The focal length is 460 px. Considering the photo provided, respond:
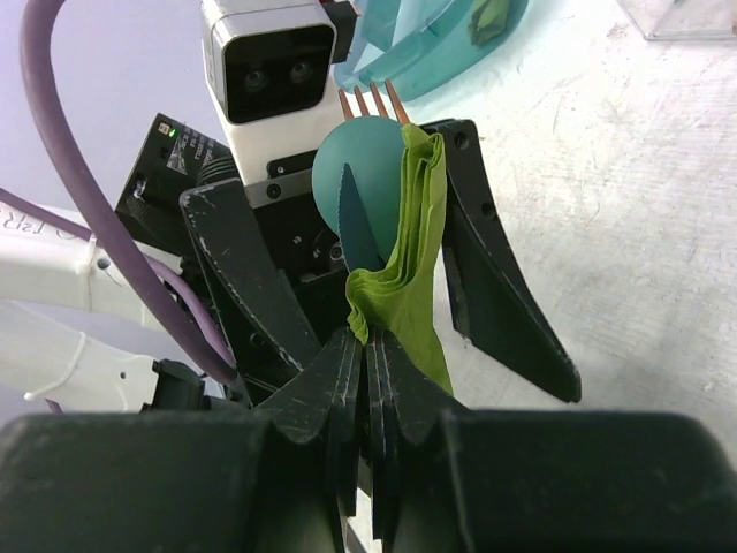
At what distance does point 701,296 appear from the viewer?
0.763 feet

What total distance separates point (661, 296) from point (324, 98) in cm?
20.9

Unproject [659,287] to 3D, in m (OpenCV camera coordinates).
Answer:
(0.163, 0.007, 0.250)

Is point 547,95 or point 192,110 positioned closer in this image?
point 547,95

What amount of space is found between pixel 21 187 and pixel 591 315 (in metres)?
0.69

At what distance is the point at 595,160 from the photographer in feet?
1.04

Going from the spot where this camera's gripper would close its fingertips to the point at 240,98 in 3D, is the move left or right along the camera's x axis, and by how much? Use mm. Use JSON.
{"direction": "left", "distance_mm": 43}

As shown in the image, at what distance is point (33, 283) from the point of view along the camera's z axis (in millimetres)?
274

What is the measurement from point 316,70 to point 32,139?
0.60m

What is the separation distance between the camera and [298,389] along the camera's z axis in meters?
0.09

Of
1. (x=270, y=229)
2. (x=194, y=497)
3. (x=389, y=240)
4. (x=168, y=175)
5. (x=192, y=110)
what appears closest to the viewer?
(x=194, y=497)

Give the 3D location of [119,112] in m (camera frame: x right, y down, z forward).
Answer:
(-0.349, -0.230, 0.635)

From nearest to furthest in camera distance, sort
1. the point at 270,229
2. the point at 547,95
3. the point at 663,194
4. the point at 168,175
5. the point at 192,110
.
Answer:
the point at 270,229
the point at 168,175
the point at 663,194
the point at 547,95
the point at 192,110

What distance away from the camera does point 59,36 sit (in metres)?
0.58

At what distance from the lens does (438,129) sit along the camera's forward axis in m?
0.19

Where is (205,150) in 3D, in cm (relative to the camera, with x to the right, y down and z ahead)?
(-8.3, -6.5, 23.4)

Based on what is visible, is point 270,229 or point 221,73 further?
point 270,229

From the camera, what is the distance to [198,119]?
0.69m

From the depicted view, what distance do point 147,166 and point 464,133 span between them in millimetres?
148

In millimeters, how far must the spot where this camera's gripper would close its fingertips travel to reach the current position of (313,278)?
53

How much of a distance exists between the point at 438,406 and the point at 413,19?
2.199ft

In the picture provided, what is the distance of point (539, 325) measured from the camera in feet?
0.55

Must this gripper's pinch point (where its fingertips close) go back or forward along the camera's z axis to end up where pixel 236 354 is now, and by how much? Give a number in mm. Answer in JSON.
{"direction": "forward", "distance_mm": 24}

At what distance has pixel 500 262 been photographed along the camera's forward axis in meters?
0.18

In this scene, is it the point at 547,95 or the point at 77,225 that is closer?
the point at 77,225

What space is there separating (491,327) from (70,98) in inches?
26.18

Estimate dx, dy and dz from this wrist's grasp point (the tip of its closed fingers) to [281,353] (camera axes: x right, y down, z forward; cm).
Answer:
(-2.5, 0.7, -0.1)
